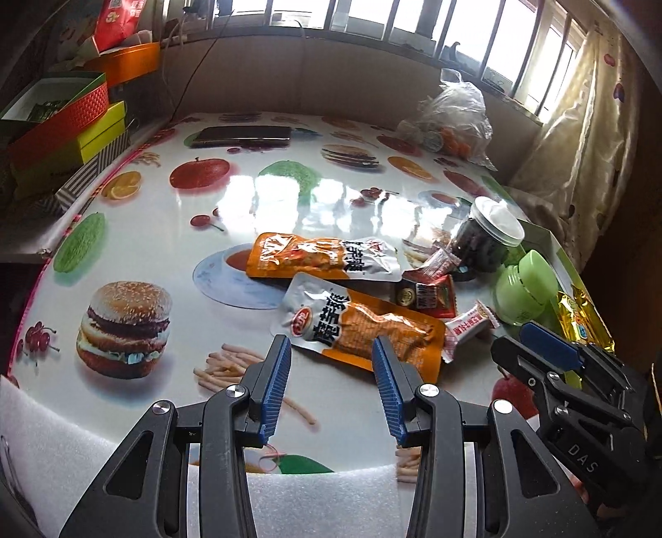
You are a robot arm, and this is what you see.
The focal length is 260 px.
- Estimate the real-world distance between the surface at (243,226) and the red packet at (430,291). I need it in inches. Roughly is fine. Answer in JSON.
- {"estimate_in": 7}
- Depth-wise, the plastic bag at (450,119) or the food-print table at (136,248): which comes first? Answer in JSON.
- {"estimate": "food-print table"}
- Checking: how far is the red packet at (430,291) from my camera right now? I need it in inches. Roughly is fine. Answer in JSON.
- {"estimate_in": 7}
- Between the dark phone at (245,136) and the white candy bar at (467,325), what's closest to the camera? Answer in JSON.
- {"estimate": "white candy bar"}
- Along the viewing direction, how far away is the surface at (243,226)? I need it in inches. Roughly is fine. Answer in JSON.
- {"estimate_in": 9}
